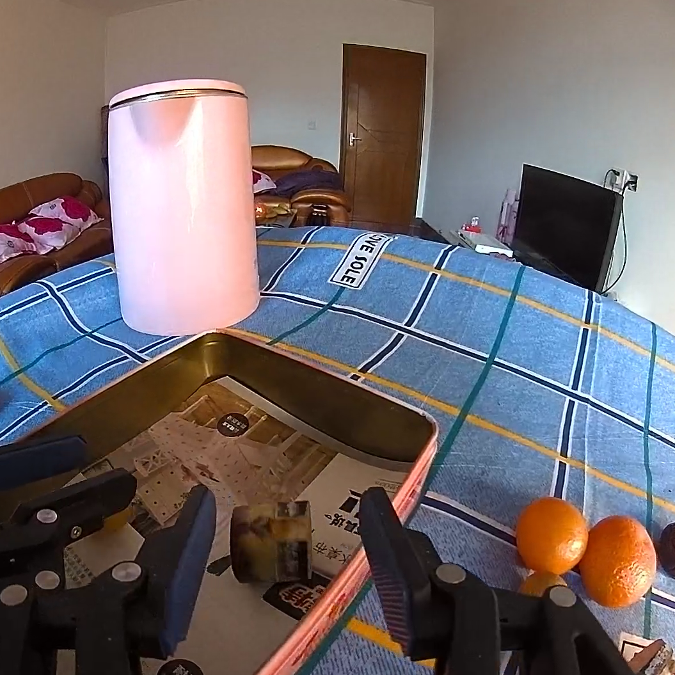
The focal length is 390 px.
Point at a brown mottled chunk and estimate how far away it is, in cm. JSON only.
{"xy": [274, 550], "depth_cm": 13.8}
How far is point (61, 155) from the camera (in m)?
2.743
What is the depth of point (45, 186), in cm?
238.6
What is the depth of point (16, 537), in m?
0.089
